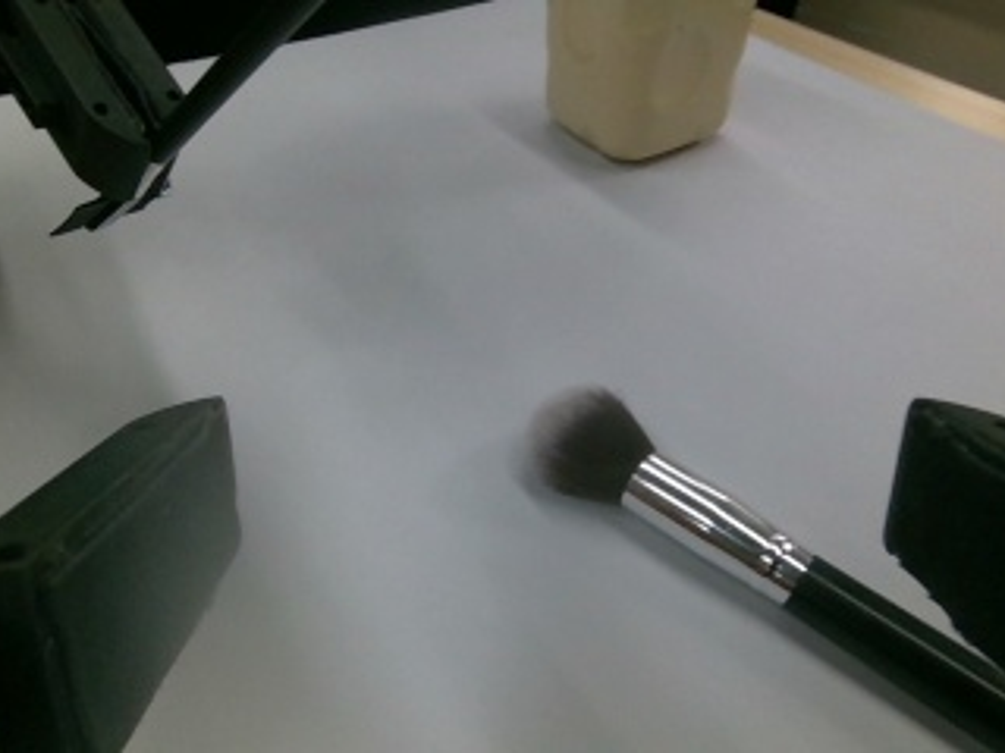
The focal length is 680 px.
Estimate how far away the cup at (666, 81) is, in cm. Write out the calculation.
Actual size ≈ 9.4 cm
Edges: (548, 81), (733, 81)
Size in pixels = 733 − 548 = 185 px
Depth = focal length × actual size ÷ size in pixels = 680 × 9.4 ÷ 185 = 34.6 cm
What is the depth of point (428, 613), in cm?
18.8
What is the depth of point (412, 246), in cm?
30.9
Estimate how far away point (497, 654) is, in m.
0.18
